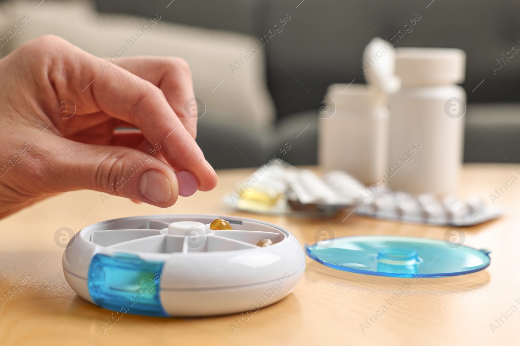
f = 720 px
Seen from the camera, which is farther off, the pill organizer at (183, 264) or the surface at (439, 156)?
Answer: the surface at (439, 156)
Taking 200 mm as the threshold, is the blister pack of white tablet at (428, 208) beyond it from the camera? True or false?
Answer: true
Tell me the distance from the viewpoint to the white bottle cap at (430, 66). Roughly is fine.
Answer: 489 mm
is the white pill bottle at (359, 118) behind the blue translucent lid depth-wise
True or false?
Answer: true
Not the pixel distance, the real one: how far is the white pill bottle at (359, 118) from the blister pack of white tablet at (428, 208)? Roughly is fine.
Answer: 119 mm
